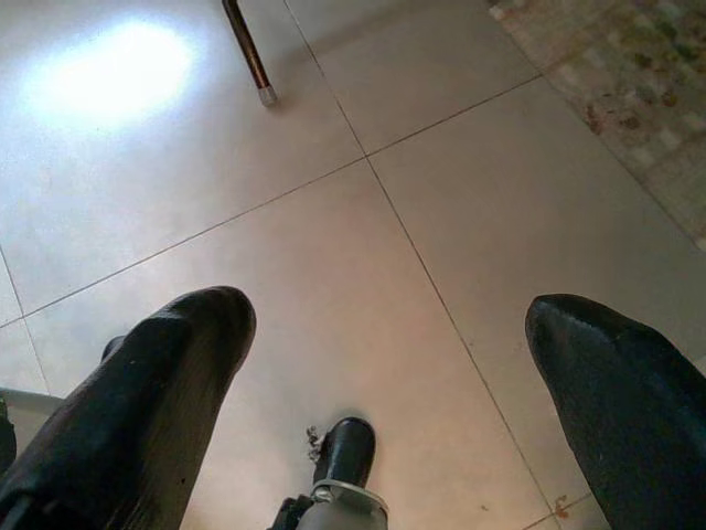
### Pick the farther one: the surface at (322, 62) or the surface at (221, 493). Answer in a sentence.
Between the surface at (322, 62) and the surface at (221, 493), the more distant from the lens is the surface at (322, 62).

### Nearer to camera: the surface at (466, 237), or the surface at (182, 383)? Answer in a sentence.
Comparing the surface at (466, 237) with the surface at (182, 383), the nearer to the camera is the surface at (182, 383).

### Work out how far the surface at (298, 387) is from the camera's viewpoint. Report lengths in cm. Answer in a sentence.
Relative to the camera, the surface at (298, 387) sits at a depth of 64.0 cm.

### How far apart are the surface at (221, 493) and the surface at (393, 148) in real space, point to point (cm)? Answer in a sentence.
Taking depth into account, the surface at (221, 493) and the surface at (393, 148) are 56.6 cm apart.

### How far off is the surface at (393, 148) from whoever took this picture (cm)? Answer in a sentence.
From the lens, the surface at (393, 148) is about 71.0 cm away.

